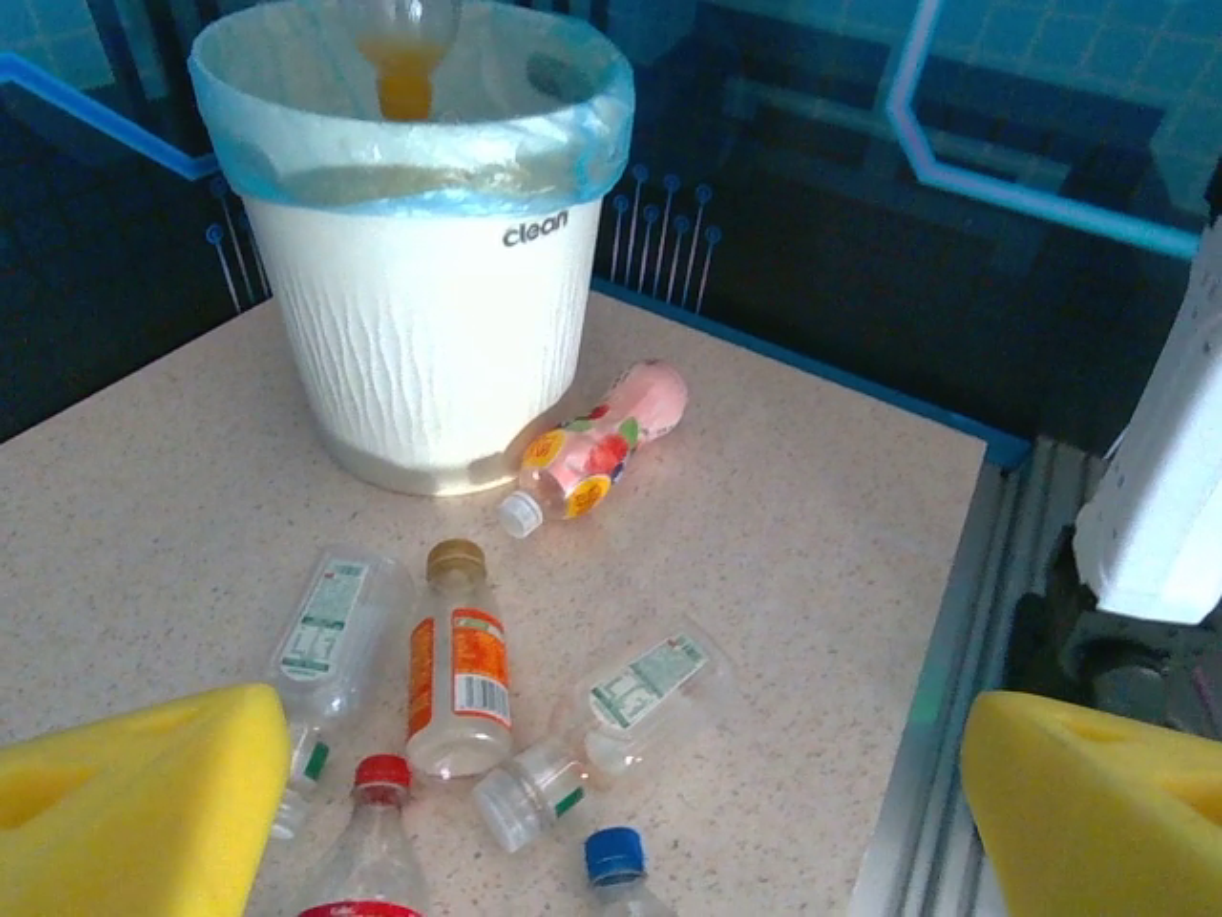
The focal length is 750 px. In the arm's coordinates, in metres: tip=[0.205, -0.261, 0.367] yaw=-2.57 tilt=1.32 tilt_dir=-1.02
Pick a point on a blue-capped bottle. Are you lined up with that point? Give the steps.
Blue-capped bottle: at (613, 849)
Spot straight below the gripper: below the image
Offset right in the image ≈ 0.027 m
Offset up in the image ≈ 0.103 m
Image right, in the arm's axes = (cos(yaw), sin(yaw)) = (cos(-2.57), sin(-2.57)) = (-0.841, -0.541)
Image up, in the arm's axes = (-sin(yaw), cos(yaw)) = (0.541, -0.841)
Move = offset right · image right + offset up · image up = 0.027 · (-0.841, -0.541) + 0.103 · (0.541, -0.841) = (0.033, -0.101) m
New position = tip + move = (0.205, -0.261) + (0.033, -0.101) = (0.238, -0.362) m
Distance to move = √(0.033² + (-0.101)²) = 0.106 m
Lined up (within 0.02 m)? 0.106 ≥ 0.02, so no
